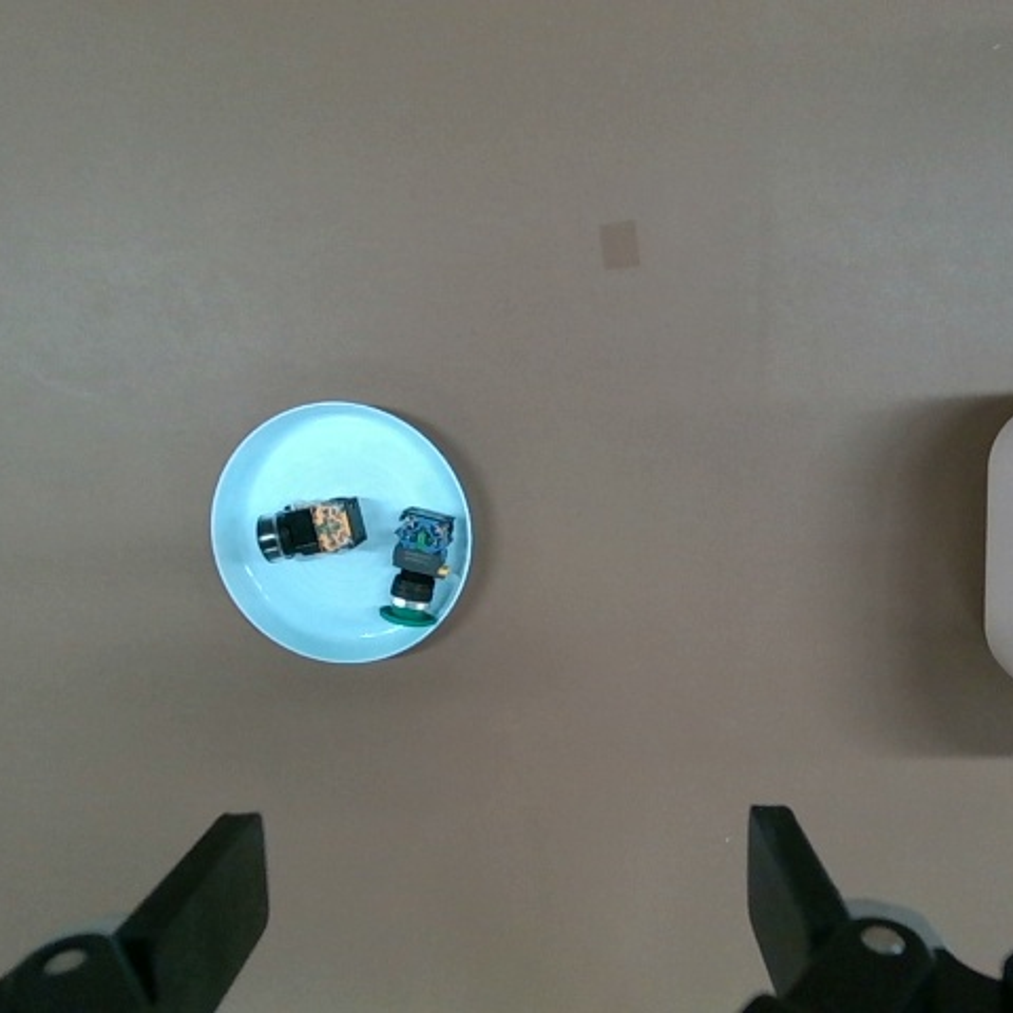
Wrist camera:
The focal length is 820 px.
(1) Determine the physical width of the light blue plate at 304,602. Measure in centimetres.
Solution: 18.7 centimetres
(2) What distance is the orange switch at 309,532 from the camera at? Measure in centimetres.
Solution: 56.2 centimetres
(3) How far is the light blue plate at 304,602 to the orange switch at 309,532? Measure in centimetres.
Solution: 6.2 centimetres
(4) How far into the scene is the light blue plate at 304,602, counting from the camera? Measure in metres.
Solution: 0.594 metres
